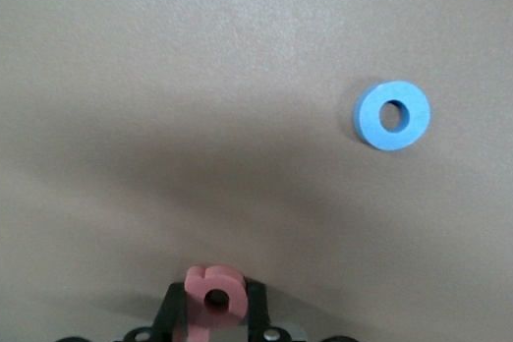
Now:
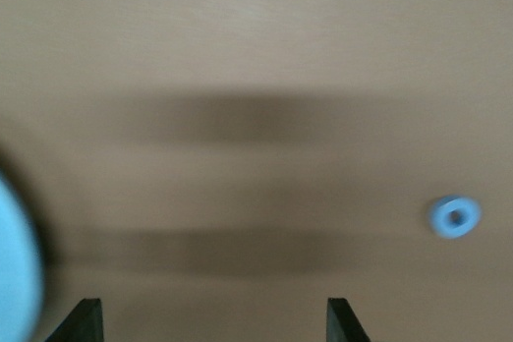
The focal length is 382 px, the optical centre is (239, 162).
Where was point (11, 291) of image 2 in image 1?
out of view
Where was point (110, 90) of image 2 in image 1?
out of view
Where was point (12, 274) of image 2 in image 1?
out of view
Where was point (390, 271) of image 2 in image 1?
[266, 182]
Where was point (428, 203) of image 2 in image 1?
[361, 87]
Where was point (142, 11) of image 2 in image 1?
out of view
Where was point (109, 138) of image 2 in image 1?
out of view
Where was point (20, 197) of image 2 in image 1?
out of view
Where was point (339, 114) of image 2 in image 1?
out of view
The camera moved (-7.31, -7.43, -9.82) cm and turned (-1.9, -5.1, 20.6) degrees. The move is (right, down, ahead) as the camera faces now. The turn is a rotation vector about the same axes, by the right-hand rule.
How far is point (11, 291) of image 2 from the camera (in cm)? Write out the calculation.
In image 1: out of view, so can't triangulate
Depth ≈ 23.9 cm
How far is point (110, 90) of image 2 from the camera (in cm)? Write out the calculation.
In image 1: out of view, so can't triangulate
Depth ≈ 22.1 cm
